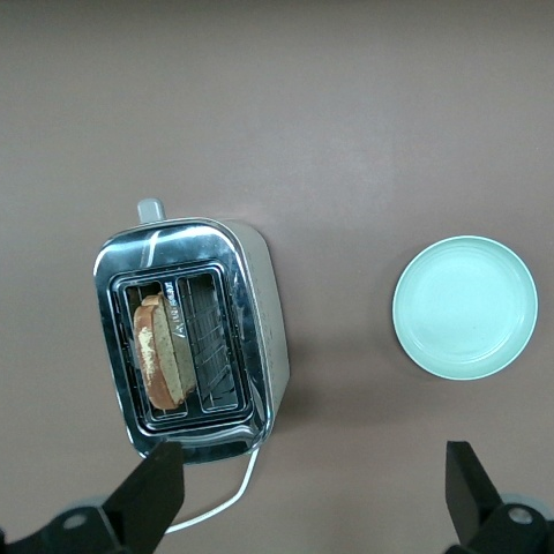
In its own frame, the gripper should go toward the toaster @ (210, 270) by 0.120 m to the left and 0.049 m up.
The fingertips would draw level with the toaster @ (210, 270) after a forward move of 0.274 m.
